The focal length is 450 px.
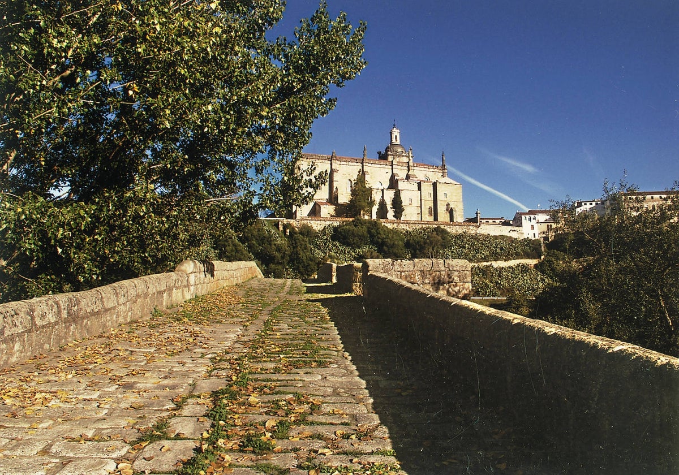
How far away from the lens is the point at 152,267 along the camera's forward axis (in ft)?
39.1

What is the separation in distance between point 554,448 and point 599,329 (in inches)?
640

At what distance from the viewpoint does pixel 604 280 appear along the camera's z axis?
56.2 feet

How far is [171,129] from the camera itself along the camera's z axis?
949cm

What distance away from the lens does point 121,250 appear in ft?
30.9

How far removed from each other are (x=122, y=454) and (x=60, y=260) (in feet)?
25.0

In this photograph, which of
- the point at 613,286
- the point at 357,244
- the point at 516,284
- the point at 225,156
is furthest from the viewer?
the point at 357,244

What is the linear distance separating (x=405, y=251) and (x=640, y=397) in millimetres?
63233

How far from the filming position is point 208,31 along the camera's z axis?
30.2ft

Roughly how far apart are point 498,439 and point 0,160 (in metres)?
9.57

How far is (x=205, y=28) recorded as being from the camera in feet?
30.0

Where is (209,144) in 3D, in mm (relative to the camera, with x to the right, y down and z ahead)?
(-3190, -2276, 11016)

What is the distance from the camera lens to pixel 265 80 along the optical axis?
1130cm

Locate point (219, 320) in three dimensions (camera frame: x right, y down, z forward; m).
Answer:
(-2.43, 1.69, 9.12)

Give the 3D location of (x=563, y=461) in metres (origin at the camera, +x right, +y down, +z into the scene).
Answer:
(1.33, 1.33, 2.68)

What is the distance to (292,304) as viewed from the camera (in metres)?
12.8

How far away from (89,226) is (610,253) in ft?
58.3

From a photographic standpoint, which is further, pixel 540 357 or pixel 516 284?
pixel 516 284

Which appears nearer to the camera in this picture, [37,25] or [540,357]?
[540,357]

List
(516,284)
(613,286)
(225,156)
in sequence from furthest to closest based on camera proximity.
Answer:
(516,284) → (613,286) → (225,156)

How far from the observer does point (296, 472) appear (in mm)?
2746

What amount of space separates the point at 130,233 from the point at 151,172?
2.01 metres

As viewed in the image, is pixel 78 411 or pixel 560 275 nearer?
pixel 78 411
